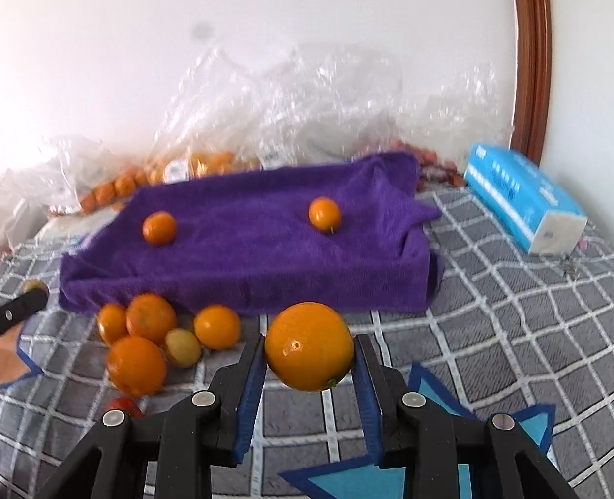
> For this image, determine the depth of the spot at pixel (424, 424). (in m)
0.063 m.
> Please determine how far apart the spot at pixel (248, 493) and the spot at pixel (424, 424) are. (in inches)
4.5 in.
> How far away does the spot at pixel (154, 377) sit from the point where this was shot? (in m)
0.166 m.
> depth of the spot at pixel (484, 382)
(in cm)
15.7 cm.
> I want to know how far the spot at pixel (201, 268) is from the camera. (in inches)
10.8 in.
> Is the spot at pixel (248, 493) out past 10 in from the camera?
No.
